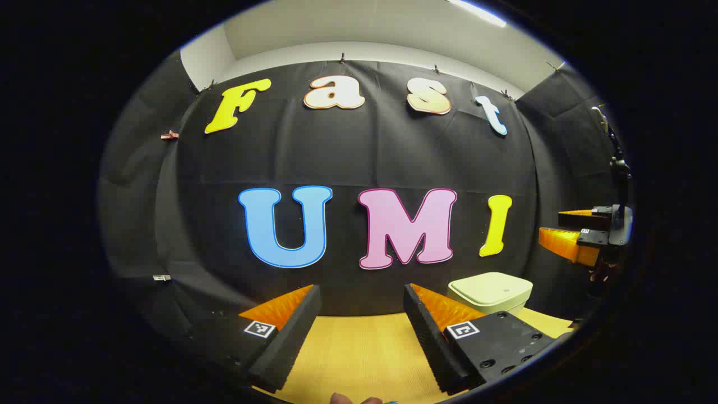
[INFO] est. distance the point at column 333, row 139 to the point at column 247, row 110 (centimeters): 44
[INFO] range the point at column 258, row 243 to the point at column 277, row 219 (centimeters): 13
[INFO] the point at column 247, row 110 distance to camera (centimeters): 54
[INFO] the point at column 258, row 243 depth value (centimeters): 55
[INFO] the point at column 333, row 139 z distance from camera (centimeters): 57
[INFO] Euclidean the point at column 433, row 243–the point at column 231, row 270 (centimeters): 79
[INFO] distance camera to the point at column 231, row 270 (centimeters): 54
